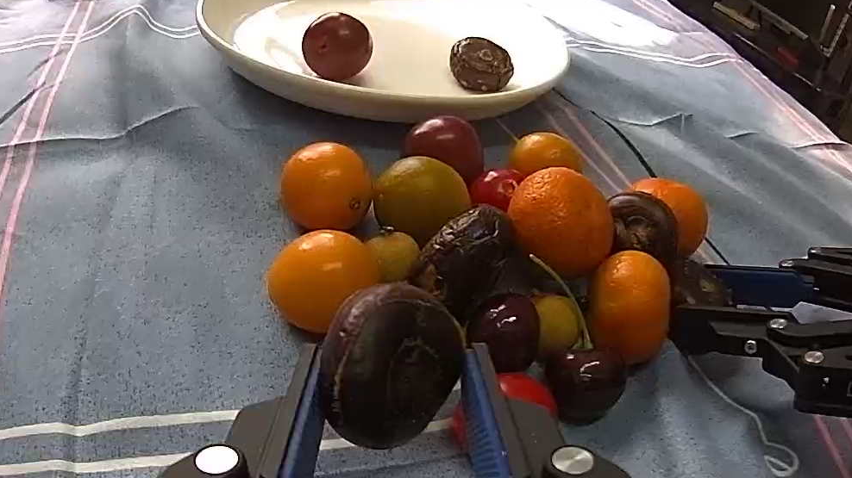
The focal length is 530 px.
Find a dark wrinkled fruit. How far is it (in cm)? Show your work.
Pixel: (391, 355)
Opposite edges: (341, 435), (430, 295)
Apparent span = sqrt((430 - 341)^2 + (435 - 295)^2) = 166 px
True span ≈ 3.6 cm
Distance = focal length * true span / apparent span = 530 * 3.6 / 166 = 11.5 cm
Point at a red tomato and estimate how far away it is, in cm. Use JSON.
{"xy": [491, 188], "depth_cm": 22.2}
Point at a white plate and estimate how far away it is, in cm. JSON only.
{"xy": [257, 12], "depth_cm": 36.5}
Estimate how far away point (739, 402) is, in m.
0.173
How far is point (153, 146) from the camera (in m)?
0.246
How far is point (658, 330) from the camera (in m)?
0.174
